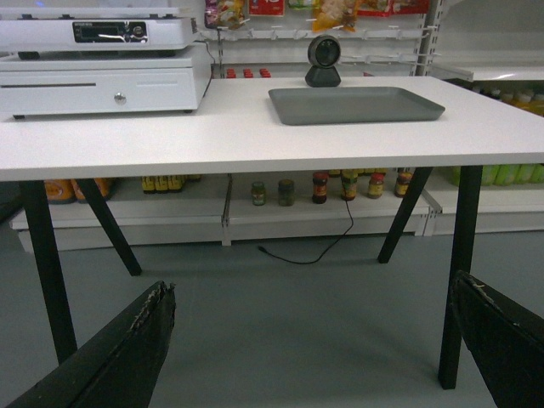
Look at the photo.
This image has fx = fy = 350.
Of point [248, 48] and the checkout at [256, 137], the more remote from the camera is point [248, 48].
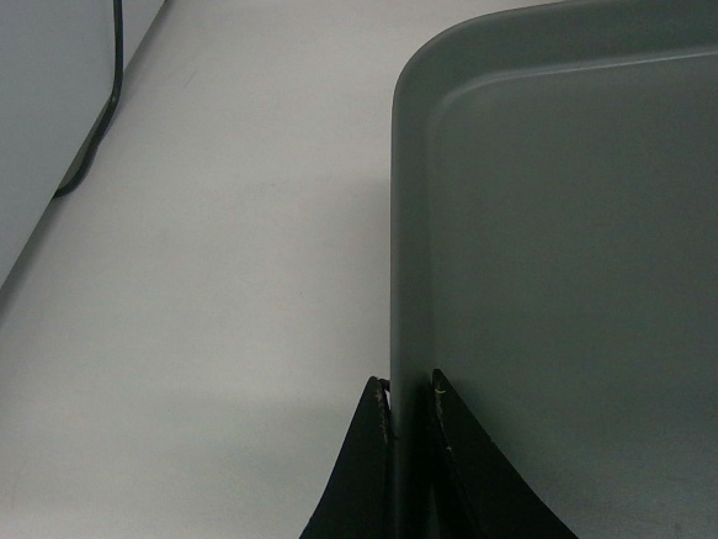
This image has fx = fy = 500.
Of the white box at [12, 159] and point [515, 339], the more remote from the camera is the white box at [12, 159].
